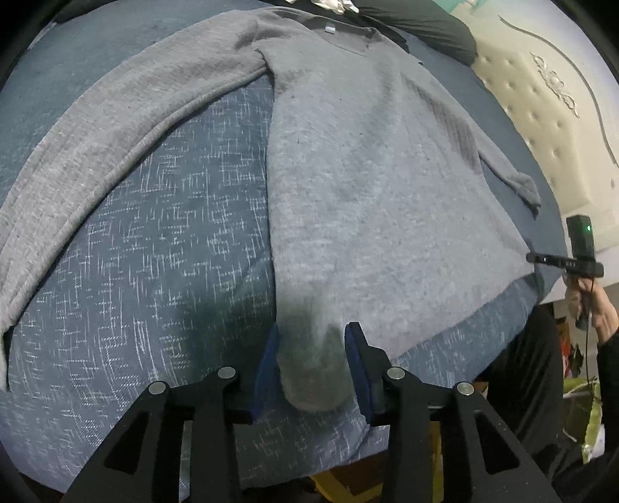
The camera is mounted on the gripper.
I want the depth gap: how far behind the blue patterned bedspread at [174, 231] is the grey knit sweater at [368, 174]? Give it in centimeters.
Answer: Estimated 7 cm.
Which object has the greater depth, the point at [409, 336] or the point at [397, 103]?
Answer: The point at [397, 103] is more distant.
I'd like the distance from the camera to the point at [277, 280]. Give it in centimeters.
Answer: Approximately 16 cm.
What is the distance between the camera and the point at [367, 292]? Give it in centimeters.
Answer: 19 cm.
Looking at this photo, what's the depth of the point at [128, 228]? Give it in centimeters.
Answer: Somewhere near 14 cm.
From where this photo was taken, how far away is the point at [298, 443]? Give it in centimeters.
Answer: It's 14 cm away.
